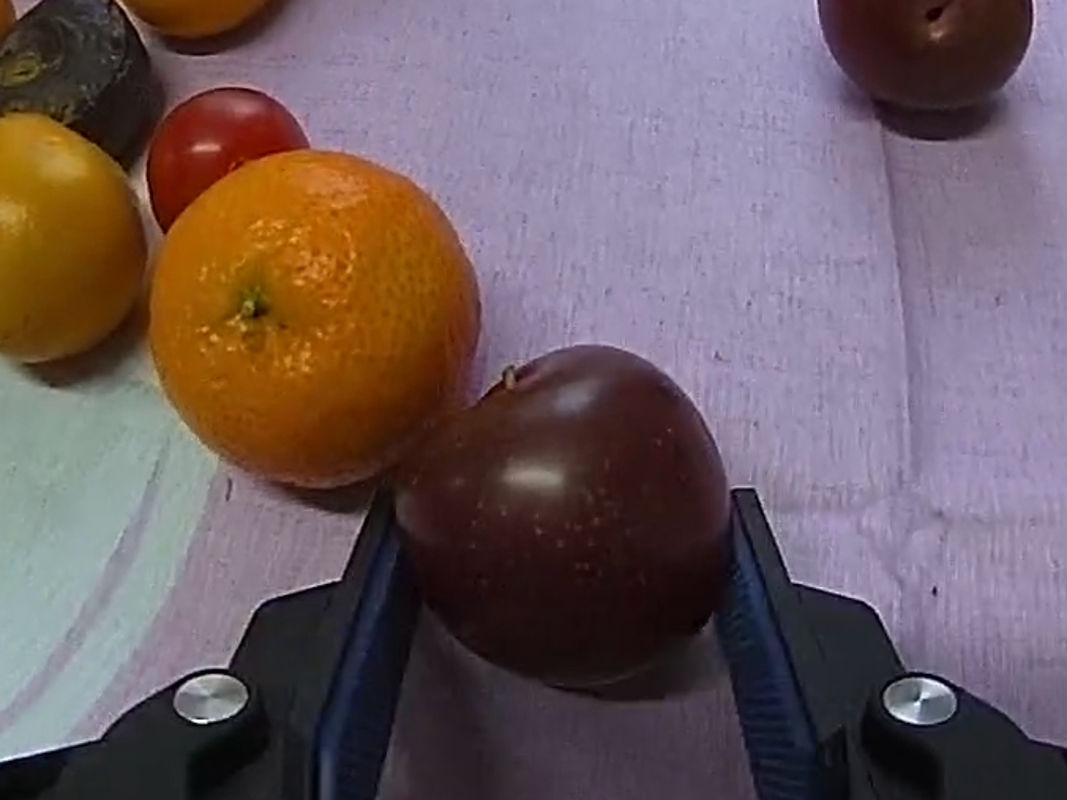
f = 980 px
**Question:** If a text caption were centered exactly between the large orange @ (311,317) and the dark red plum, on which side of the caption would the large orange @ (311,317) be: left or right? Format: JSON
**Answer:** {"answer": "left"}

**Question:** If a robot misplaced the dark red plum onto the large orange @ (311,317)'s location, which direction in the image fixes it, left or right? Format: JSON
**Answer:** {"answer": "right"}

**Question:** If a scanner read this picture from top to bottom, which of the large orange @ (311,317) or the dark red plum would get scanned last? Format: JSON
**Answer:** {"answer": "the dark red plum"}

